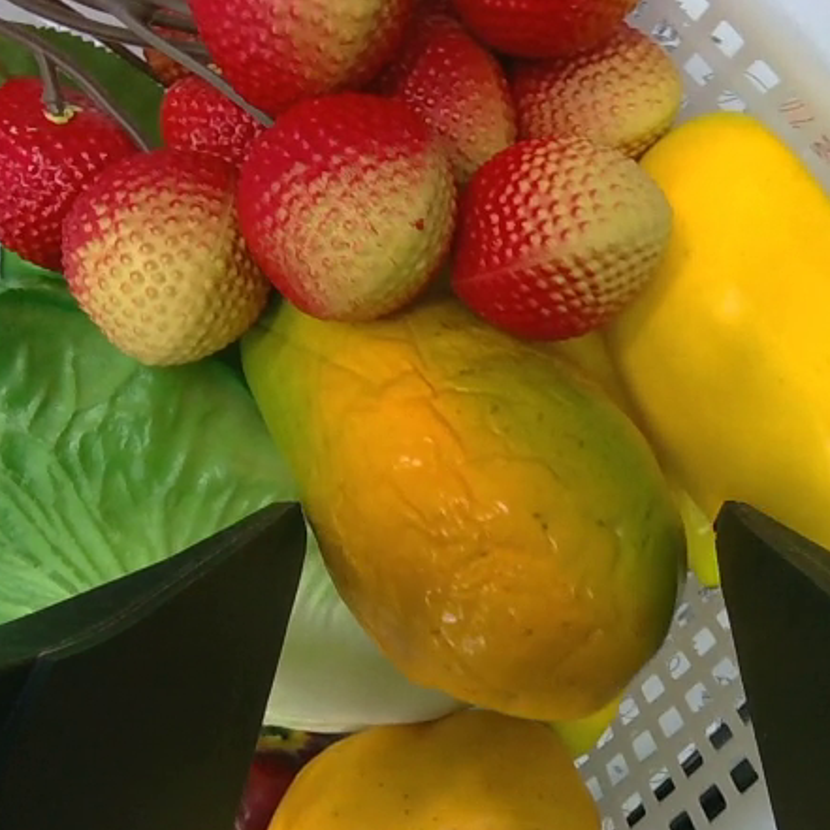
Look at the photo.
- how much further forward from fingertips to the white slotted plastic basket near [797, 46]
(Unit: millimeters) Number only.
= 63
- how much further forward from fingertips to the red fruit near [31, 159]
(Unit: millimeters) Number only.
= 47
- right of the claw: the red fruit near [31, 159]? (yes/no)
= no
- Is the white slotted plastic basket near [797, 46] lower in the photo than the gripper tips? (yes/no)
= no
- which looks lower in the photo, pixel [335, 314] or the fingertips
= the fingertips
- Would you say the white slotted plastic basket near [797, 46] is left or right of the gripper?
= right
